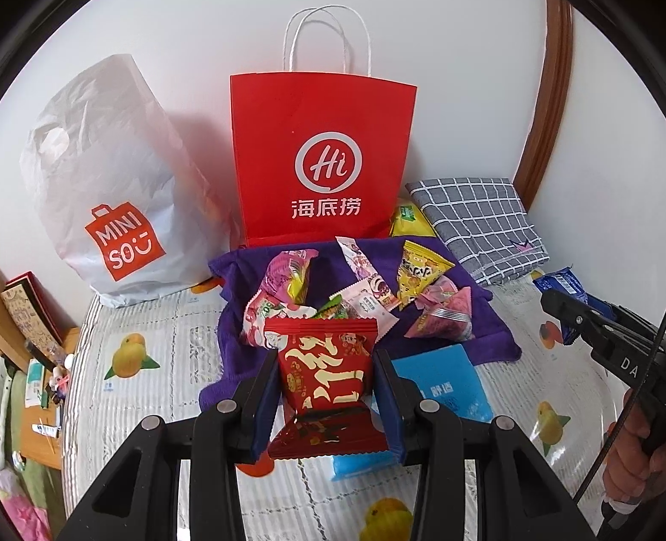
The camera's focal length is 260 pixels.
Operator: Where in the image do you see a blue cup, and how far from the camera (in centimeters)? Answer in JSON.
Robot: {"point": null, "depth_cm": null}
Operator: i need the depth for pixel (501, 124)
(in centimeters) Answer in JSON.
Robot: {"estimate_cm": 44.4}
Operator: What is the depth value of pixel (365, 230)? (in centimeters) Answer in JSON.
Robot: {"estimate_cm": 39.6}
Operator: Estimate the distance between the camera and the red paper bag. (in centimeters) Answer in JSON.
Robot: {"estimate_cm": 30.5}
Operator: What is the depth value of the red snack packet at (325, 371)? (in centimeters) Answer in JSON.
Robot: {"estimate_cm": 10.0}
